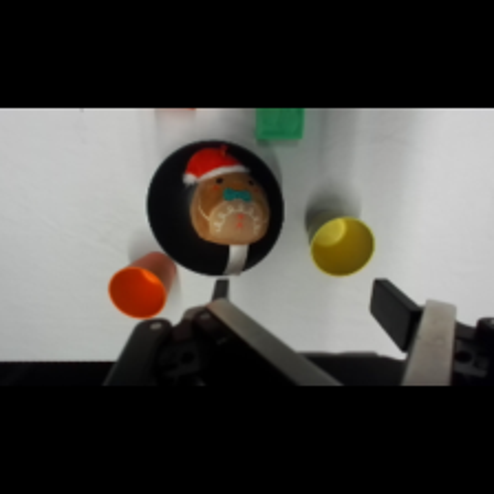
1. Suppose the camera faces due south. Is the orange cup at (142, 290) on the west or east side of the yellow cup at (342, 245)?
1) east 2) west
1) east
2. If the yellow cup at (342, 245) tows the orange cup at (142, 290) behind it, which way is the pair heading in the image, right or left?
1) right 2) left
1) right
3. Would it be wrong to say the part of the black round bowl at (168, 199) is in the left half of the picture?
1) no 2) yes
1) no
